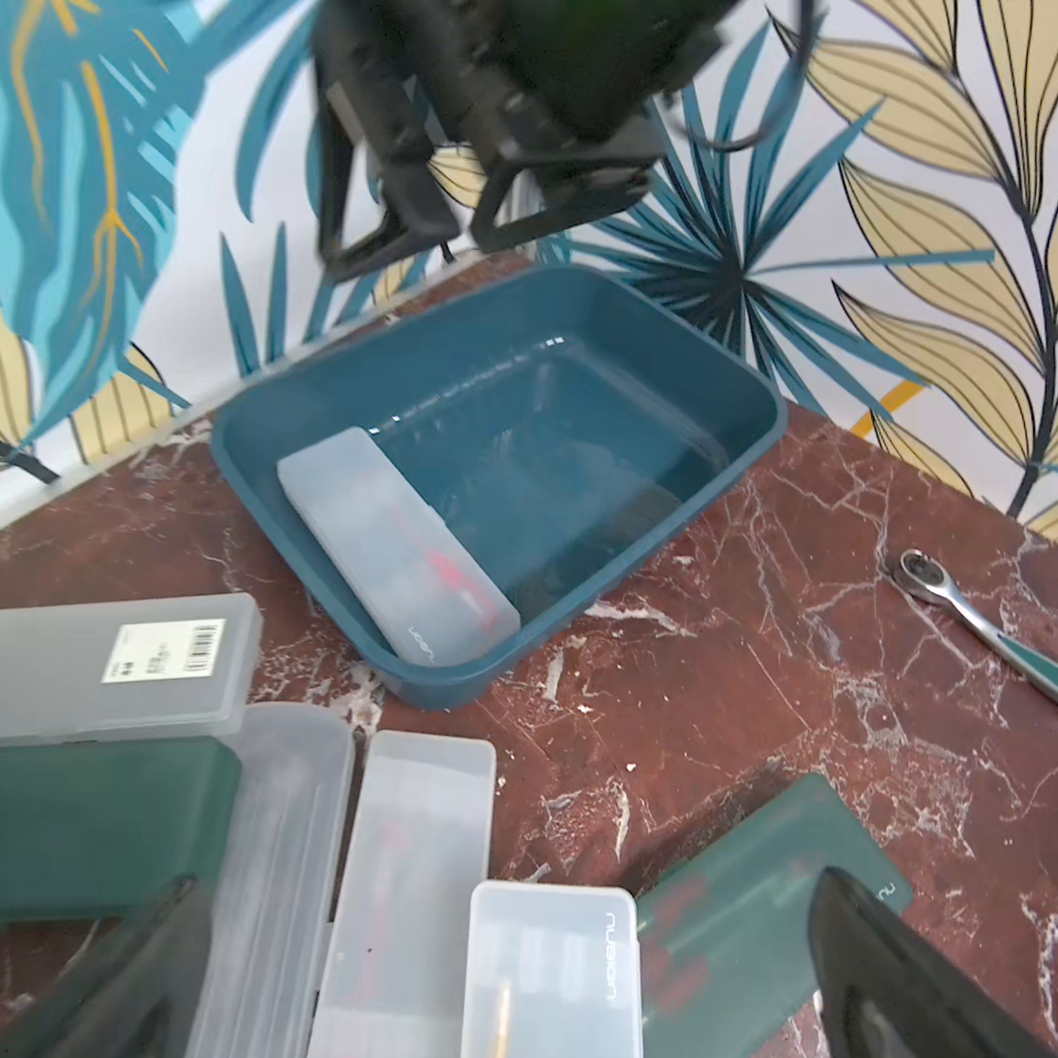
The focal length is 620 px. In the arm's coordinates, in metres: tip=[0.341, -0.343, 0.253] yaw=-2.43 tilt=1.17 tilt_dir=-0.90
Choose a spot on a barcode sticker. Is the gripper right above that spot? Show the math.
Barcode sticker: pixel (163, 650)
Spot straight below the gripper: (456, 1026)
Error right in the picture ≈ -0.166 m
Error up in the picture ≈ 0.149 m
Picture right, in the arm's axes = (cos(yaw), sin(yaw)) = (cos(-2.43), sin(-2.43)) = (-0.757, -0.653)
Picture up, in the arm's axes = (-sin(yaw), cos(yaw)) = (0.653, -0.757)
Move = error right × picture right + error up × picture up = -0.166 × (-0.757, -0.653) + 0.149 × (0.653, -0.757) = (0.223, -0.004) m
Goal = tip + move = (0.341, -0.343) + (0.223, -0.004) = (0.564, -0.347) m
Length of the move = √(0.223² + (-0.004)²) = 0.223 m
Lined up (within 0.02 m)? 0.223 ≥ 0.02, so no
